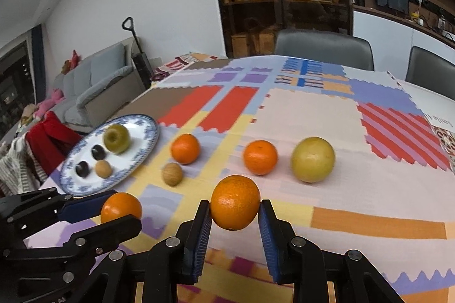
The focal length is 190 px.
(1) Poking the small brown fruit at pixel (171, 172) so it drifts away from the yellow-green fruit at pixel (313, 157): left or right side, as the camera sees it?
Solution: right
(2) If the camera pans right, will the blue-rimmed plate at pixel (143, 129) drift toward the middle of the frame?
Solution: no
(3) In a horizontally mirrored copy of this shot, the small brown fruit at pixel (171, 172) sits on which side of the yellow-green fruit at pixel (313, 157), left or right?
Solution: right
